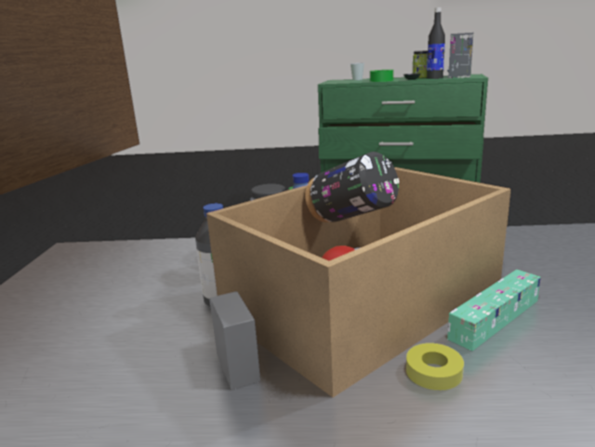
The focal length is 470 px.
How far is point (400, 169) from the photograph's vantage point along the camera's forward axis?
2.850 feet

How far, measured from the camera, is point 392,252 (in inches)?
22.38

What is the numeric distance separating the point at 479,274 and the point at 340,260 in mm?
312

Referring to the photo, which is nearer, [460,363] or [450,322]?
[460,363]

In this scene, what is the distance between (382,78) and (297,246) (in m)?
1.619

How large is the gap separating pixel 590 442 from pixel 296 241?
482 millimetres

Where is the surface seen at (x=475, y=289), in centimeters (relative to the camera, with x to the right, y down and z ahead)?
(27.3, 10.0, 72.7)

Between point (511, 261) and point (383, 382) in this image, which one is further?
point (511, 261)

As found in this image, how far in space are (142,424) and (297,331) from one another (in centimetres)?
20.4

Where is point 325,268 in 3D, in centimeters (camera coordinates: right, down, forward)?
(3.0, 4.8, 50.6)

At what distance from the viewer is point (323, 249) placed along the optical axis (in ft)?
2.798

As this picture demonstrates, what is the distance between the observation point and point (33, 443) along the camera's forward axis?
518 mm

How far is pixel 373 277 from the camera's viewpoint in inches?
21.86

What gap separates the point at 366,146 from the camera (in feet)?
7.148

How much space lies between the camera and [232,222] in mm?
651

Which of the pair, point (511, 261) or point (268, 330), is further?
point (511, 261)

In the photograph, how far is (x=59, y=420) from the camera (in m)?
0.549
